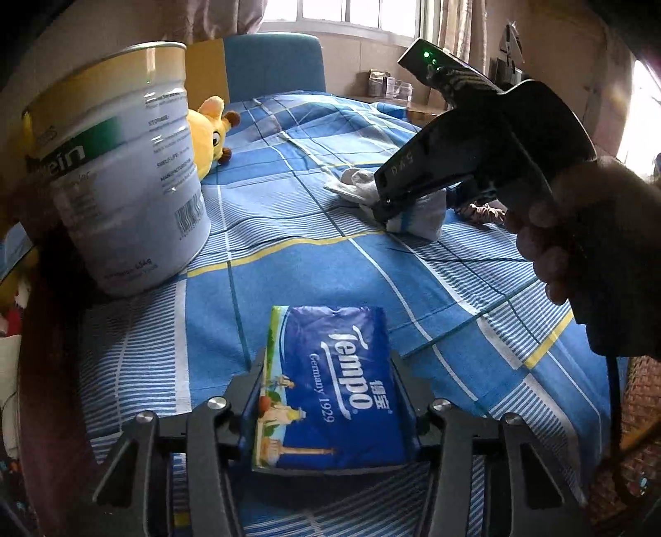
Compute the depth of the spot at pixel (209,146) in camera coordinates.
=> Somewhere near 0.224 m.
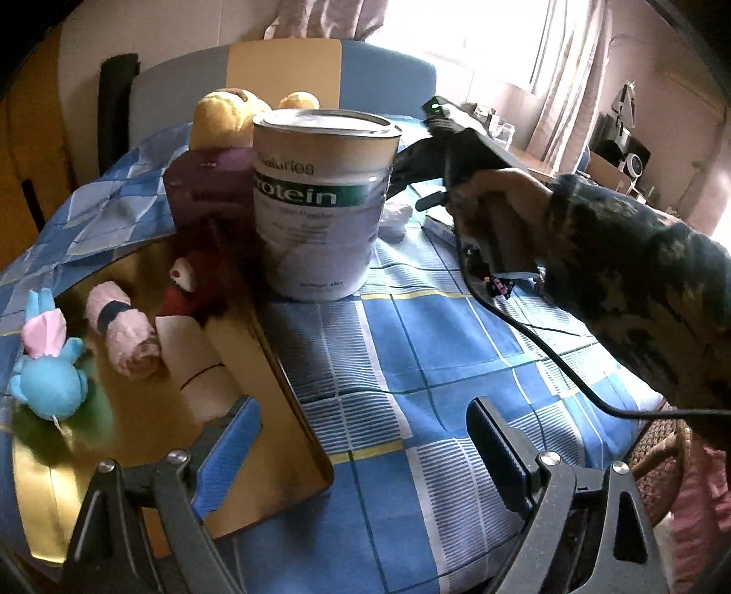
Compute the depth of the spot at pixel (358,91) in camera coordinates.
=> Somewhere near 0.714 m.
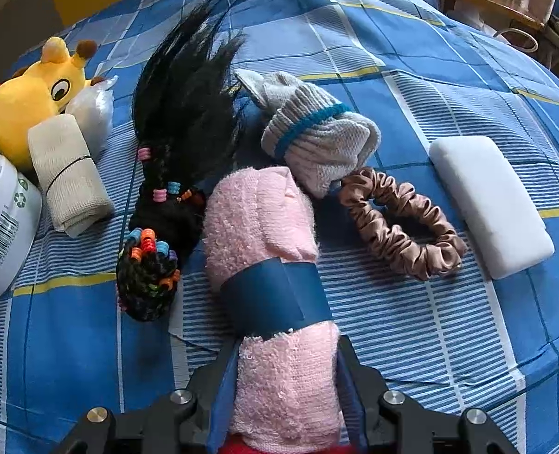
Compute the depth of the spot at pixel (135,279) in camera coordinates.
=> Somewhere near 0.117 m.
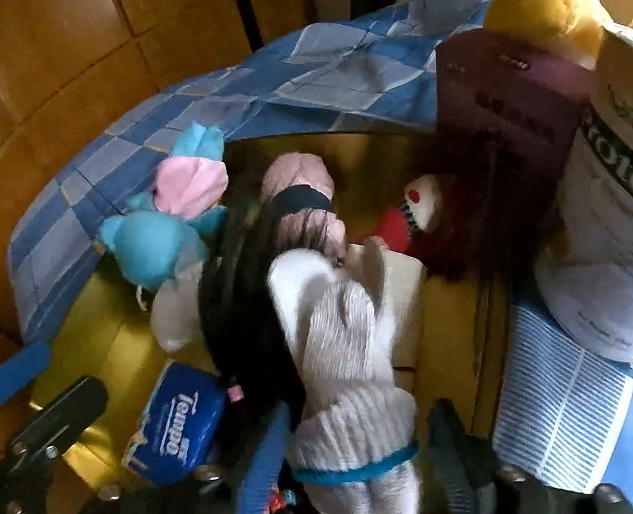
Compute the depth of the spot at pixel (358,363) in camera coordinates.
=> Somewhere near 0.114 m.
